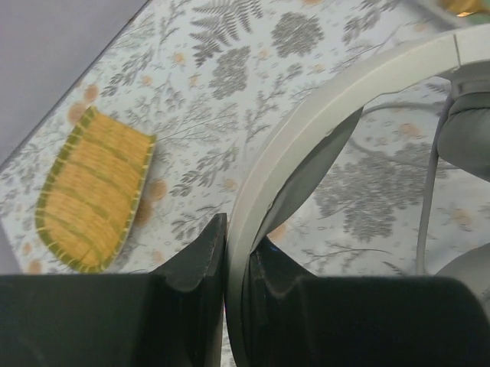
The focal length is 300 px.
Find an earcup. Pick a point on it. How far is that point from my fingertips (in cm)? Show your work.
Where the fingertips would meet: at (236, 222), depth ≈ 14.9 cm
Earcup: at (463, 141), depth ≈ 11.5 cm
Forward = object depth − fingertip depth = 11.5 − 14.9 = -3.4 cm
Right of the fingertips ≈ 8.9 cm
Down from the fingertips ≈ -3.5 cm
Total distance = √(forward² + right² + down²) = √((-3.4)² + 8.9² + (-3.5)²) = 10.1 cm
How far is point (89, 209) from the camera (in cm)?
43.7
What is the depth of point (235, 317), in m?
0.10
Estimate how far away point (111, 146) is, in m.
0.41
